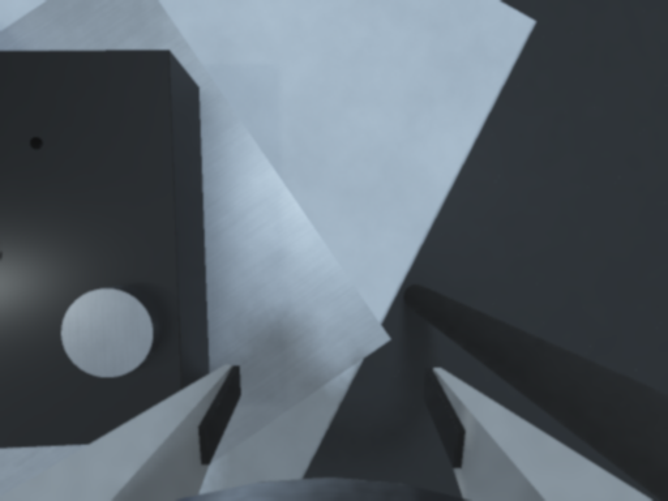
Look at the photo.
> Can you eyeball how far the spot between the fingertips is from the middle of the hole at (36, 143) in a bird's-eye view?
6.7 inches
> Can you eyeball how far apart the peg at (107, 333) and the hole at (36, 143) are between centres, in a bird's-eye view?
3.9 inches
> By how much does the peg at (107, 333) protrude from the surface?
0.4 inches
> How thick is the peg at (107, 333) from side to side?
1.6 inches
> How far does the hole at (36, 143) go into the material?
0.2 inches
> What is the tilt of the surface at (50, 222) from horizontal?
0°
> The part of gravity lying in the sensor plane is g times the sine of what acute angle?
2°
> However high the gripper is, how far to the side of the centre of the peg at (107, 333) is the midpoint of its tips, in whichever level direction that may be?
4.1 inches
